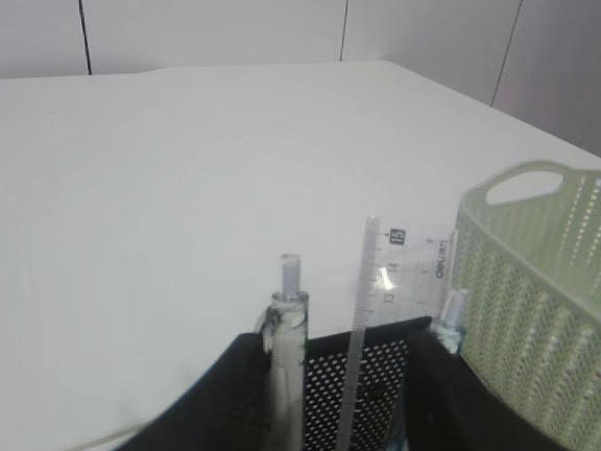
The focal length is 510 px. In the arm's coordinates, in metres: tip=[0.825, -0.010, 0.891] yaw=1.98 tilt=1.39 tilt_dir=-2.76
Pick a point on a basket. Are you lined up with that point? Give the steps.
Basket: pixel (556, 266)
Going straight down, the gripper lands: below the picture
Gap right in the picture ~ 0.174 m
Gap up in the picture ~ 0.212 m
Picture right, in the arm's axes = (cos(yaw), sin(yaw)) = (cos(1.98), sin(1.98)) = (-0.398, 0.917)
Picture up, in the arm's axes = (-sin(yaw), cos(yaw)) = (-0.917, -0.398)
Move = gap right * picture right + gap up * picture up = 0.174 * (-0.398, 0.917) + 0.212 * (-0.917, -0.398) = (-0.264, 0.075) m
Goal = tip + move = (0.825, -0.010) + (-0.264, 0.075) = (0.561, 0.065) m
Distance to move = sqrt((-0.264)**2 + 0.075**2) = 0.274 m
Lined up (within 0.02 m)? 0.274 >= 0.02, so no
